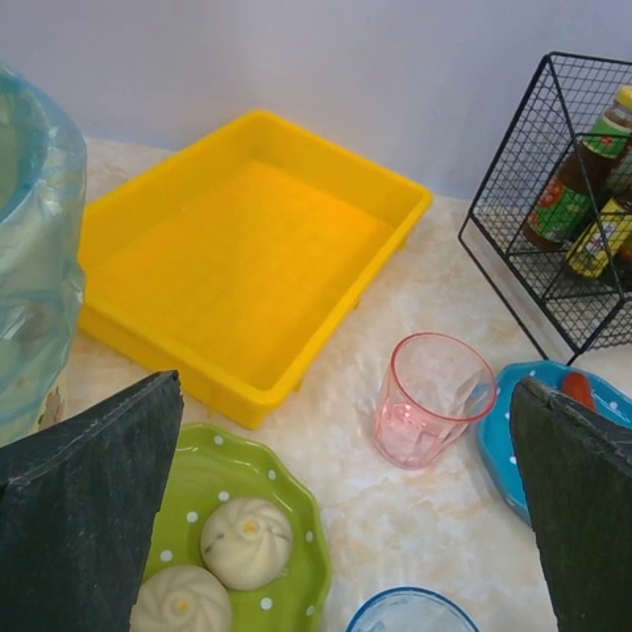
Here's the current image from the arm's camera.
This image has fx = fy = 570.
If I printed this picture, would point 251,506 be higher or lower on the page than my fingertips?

Lower.

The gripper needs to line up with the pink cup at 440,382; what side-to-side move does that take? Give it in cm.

Right by 8.4 centimetres.

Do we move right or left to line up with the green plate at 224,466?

Left.

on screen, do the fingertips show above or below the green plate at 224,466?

Above.

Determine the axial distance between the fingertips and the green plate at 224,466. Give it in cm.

10.4 centimetres.

